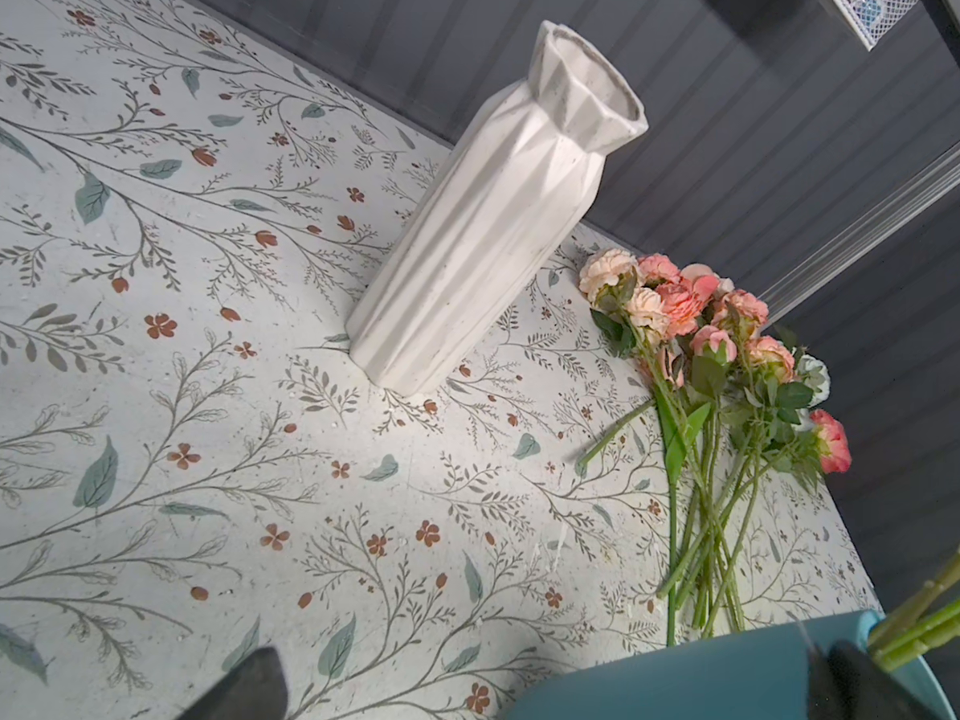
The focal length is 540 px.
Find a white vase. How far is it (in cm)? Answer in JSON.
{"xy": [510, 196], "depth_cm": 28.7}
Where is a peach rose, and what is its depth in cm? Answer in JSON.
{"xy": [606, 267], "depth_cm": 60.7}
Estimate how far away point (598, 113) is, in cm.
26.0
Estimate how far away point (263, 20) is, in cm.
53.9
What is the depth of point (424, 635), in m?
0.320
